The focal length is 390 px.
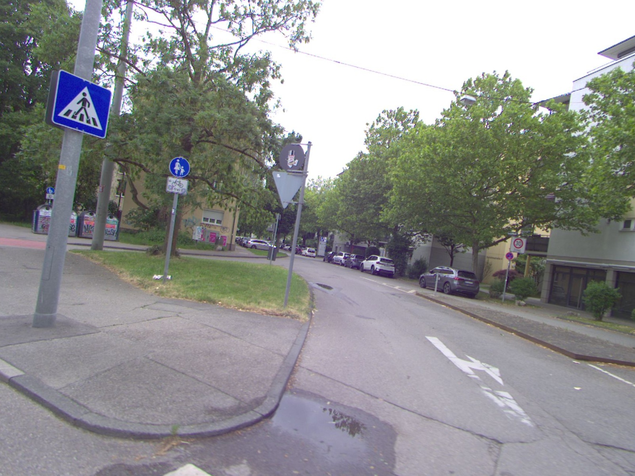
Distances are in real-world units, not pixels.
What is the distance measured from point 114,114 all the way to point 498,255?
41.6 meters

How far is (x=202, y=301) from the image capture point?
771cm

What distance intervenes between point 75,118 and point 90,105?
253mm

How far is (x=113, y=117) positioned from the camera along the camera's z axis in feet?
17.3

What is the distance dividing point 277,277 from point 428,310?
18.8 feet

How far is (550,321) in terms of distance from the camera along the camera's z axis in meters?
16.1

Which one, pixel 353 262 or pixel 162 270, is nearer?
pixel 162 270

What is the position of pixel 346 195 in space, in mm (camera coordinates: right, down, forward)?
(2763, -3881, 37146)

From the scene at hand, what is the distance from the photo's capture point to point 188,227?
117ft

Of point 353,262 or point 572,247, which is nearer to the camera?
point 572,247

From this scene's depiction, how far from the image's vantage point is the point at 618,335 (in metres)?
14.0

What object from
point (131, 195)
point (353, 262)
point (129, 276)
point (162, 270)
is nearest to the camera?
point (129, 276)

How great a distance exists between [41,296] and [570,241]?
91.6 ft

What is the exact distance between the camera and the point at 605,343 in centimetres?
1055

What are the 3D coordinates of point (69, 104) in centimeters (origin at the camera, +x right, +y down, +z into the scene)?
(-287, -149, 468)

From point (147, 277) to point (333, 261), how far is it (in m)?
37.4

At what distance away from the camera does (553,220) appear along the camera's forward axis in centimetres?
2300

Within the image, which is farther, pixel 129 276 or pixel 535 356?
pixel 129 276

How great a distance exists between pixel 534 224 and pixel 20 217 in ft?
149

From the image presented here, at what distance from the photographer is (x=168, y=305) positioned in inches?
288

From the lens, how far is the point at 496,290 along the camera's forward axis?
21840 millimetres

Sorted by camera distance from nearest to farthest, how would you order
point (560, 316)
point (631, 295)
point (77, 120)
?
point (77, 120), point (560, 316), point (631, 295)

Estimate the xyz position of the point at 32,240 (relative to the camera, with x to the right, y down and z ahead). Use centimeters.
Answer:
(-1485, 15, 2102)
